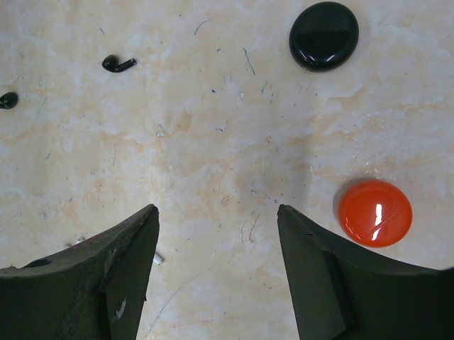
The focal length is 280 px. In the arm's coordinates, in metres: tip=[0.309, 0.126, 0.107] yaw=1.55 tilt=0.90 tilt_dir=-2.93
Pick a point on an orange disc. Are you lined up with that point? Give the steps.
Orange disc: at (376, 212)
Where the gripper would land, going straight down: (252, 195)
Error right in the image ≈ 0.093 m
Error up in the image ≈ -0.008 m
Image right, in the arm's axes = (cos(yaw), sin(yaw)) = (cos(1.55), sin(1.55)) = (0.021, 1.000)
Image up, in the arm's axes = (-sin(yaw), cos(yaw)) = (-1.000, 0.021)
Move = error right × image right + error up × image up = 0.093 × (0.021, 1.000) + (-0.008) × (-1.000, 0.021) = (0.010, 0.093) m
Target = tip + move = (0.309, 0.126) + (0.010, 0.093) = (0.319, 0.219) m
Distance to move = √(0.010² + 0.093²) = 0.094 m
Lined up (within 0.02 m)? 0.094 ≥ 0.02, so no
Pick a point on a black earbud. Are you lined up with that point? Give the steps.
Black earbud: at (111, 65)
Where the gripper would land, going straight down: (252, 195)
Error right in the image ≈ -0.133 m
Error up in the image ≈ 0.120 m
Image right, in the arm's axes = (cos(yaw), sin(yaw)) = (cos(1.55), sin(1.55)) = (0.021, 1.000)
Image up, in the arm's axes = (-sin(yaw), cos(yaw)) = (-1.000, 0.021)
Move = error right × image right + error up × image up = -0.133 × (0.021, 1.000) + 0.120 × (-1.000, 0.021) = (-0.123, -0.130) m
Target = tip + move = (0.309, 0.126) + (-0.123, -0.130) = (0.186, -0.004) m
Distance to move = √((-0.123)² + (-0.130)²) = 0.179 m
Lined up (within 0.02 m)? 0.179 ≥ 0.02, so no
